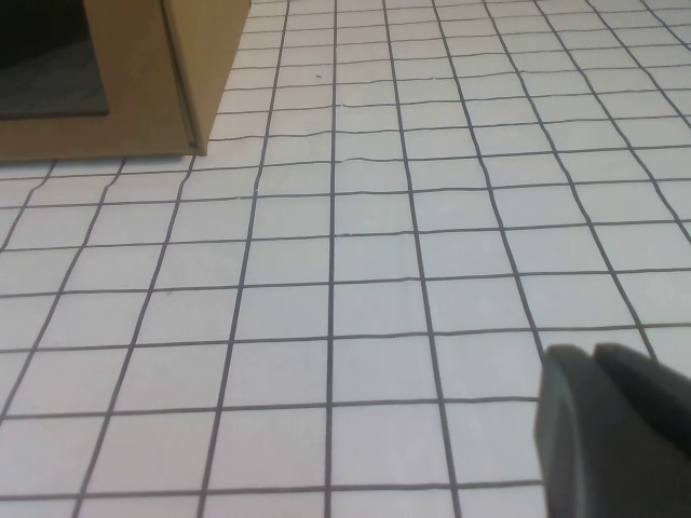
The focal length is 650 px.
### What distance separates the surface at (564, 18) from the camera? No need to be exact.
58cm

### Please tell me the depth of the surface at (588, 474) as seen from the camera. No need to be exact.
8cm

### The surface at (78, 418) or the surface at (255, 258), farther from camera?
the surface at (255, 258)

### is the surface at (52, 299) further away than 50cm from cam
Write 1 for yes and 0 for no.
0

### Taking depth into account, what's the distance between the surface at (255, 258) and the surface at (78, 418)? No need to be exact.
12cm

